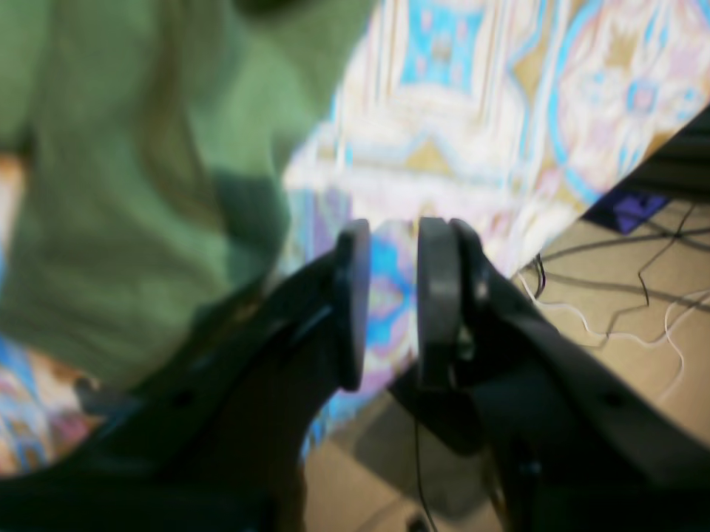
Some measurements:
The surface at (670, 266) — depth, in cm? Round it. 112 cm.
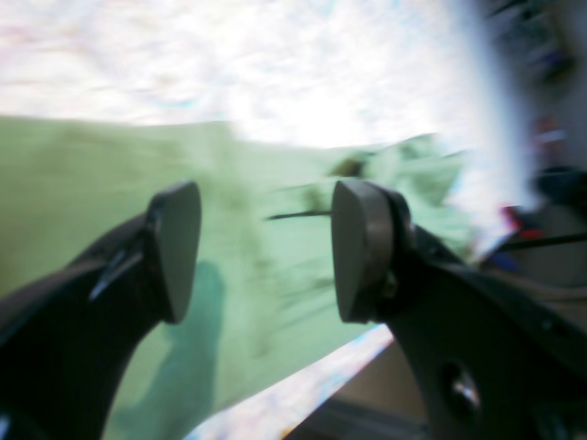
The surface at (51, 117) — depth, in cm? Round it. 17 cm.
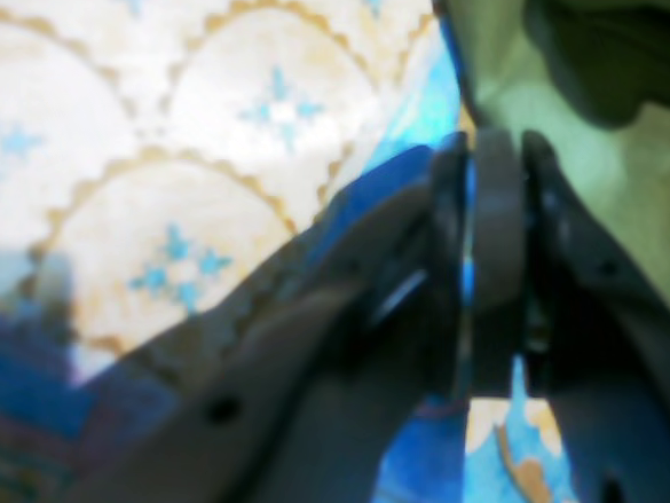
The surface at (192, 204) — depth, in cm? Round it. 10 cm.
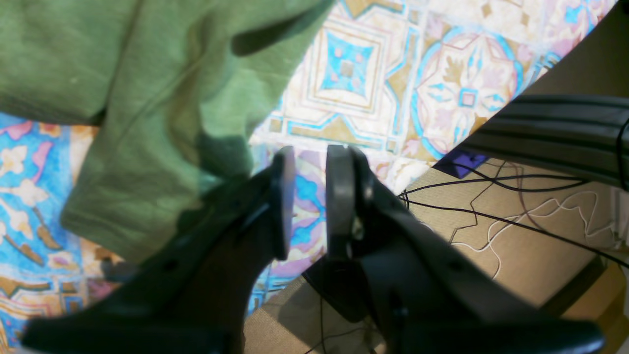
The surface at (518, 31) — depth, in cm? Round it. 17 cm.
